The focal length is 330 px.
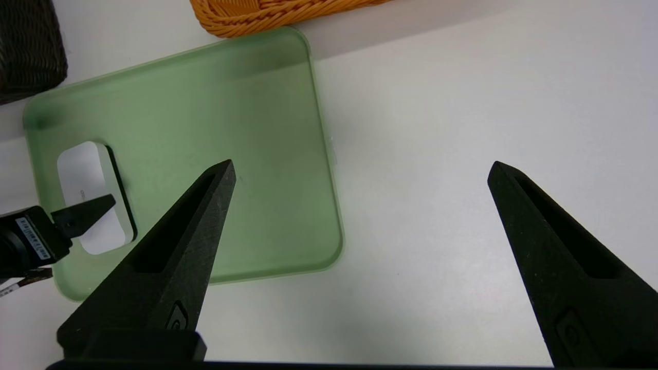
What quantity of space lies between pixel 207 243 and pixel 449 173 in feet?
0.977

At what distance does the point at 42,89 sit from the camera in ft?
1.351

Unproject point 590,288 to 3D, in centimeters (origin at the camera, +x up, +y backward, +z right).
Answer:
(-2.1, -6.8, 5.3)

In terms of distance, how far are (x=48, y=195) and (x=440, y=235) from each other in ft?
1.622

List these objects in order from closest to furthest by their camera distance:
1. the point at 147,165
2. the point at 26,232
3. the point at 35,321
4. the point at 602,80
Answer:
the point at 26,232
the point at 602,80
the point at 147,165
the point at 35,321

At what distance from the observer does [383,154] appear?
35.7 cm

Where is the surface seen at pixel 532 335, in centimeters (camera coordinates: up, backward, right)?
(-15.0, -33.4, 20.3)

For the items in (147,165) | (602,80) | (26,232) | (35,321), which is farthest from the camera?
(35,321)

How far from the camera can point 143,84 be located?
1.321ft

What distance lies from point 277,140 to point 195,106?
0.109 m

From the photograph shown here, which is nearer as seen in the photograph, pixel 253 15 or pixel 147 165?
pixel 253 15

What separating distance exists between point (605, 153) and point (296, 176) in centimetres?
30.9

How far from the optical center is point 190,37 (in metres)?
0.392

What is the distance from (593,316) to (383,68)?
12.83 inches

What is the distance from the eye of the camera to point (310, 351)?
0.377 metres

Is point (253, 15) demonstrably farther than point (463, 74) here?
No

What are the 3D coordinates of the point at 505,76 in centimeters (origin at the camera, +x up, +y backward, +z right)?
(11.1, -33.3, 17.5)

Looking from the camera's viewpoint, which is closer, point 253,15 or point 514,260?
point 253,15

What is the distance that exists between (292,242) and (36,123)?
376 millimetres

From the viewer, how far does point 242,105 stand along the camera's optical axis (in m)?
0.381

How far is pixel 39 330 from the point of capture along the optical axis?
1.454ft

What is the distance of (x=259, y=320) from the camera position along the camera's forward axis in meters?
0.387

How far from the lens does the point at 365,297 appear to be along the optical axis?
1.195 ft
